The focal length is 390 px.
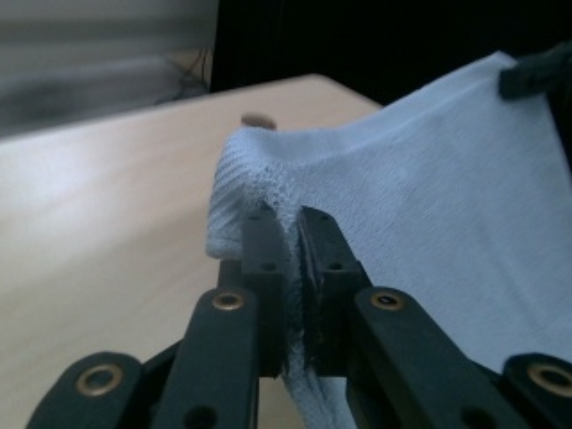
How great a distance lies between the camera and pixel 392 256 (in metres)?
0.206

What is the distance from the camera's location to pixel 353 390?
2.97 inches

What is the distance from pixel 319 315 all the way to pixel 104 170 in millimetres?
333

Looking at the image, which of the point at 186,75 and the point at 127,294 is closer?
the point at 127,294

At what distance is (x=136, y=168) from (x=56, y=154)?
0.078 m

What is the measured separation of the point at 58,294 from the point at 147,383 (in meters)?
0.230

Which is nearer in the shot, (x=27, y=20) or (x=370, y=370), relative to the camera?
(x=370, y=370)

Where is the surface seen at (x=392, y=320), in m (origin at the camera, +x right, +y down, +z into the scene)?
(0.018, 0.018, 0.067)

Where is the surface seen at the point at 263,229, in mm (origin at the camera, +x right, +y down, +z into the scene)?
(-6, 4, 96)

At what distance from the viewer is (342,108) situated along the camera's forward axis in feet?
2.052

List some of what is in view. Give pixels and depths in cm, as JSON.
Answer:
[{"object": "bunched hem", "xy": [249, 168], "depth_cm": 11.4}]

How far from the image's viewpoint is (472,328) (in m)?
0.247

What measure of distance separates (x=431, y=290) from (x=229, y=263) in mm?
170

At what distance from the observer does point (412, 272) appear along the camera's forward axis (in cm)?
21.7

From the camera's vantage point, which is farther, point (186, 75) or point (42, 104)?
point (186, 75)

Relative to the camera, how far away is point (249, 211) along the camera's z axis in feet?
0.370

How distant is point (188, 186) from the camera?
370 mm

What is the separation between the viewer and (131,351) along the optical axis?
23.2cm
